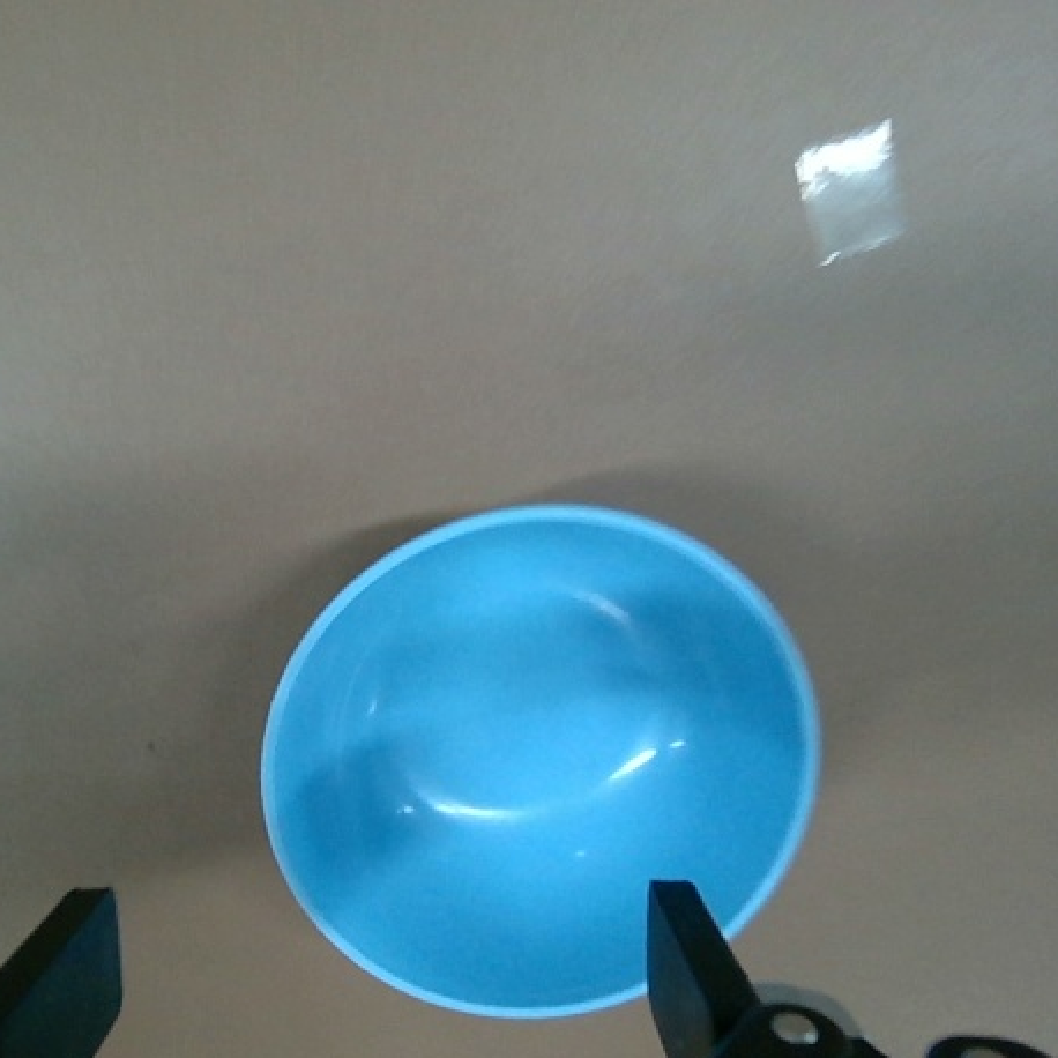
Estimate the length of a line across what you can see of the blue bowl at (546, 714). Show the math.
Real size: about 13.6 cm
Edge pixels: (305, 906), (773, 609)
Apparent size = sqrt((773 - 305)^2 + (906 - 609)^2) = 554 px
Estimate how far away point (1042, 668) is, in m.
0.277
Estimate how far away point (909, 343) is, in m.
0.253
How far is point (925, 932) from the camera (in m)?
0.297
